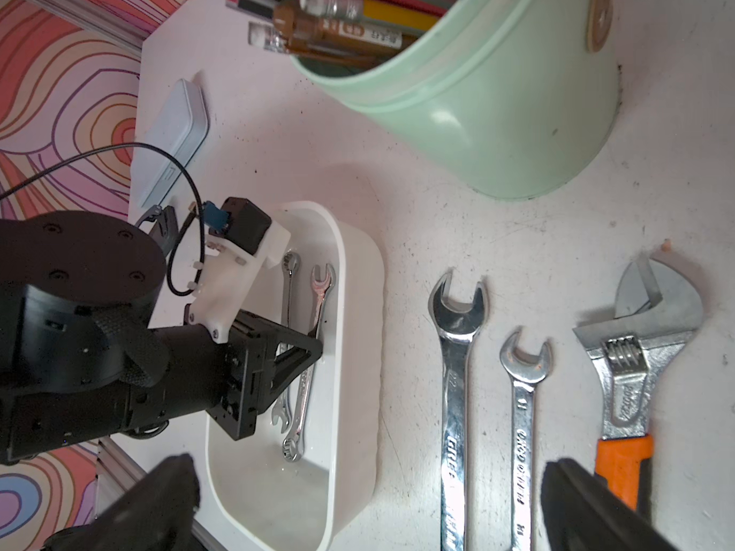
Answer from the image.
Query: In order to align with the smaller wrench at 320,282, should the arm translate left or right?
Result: left
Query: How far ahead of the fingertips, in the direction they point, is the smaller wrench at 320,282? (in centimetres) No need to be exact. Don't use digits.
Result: twenty-four centimetres
